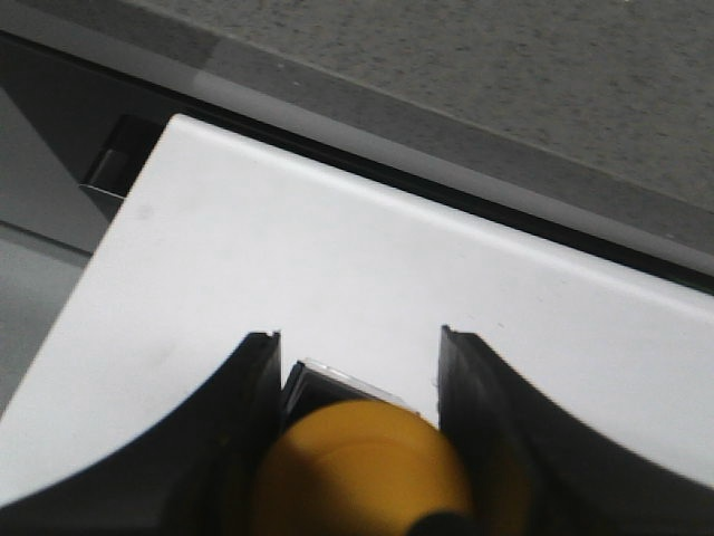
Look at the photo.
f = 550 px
the point at x=198, y=231 camera depth: 351 mm
the point at x=446, y=162 depth: 336 mm
the point at x=570, y=481 vs the point at x=322, y=510 farther: the point at x=322, y=510
the point at x=414, y=452 distance from lens: 90 mm
the point at x=415, y=252-the point at x=515, y=115 closer to camera: the point at x=515, y=115
the point at x=446, y=162–the point at x=415, y=252 distance: 63 mm
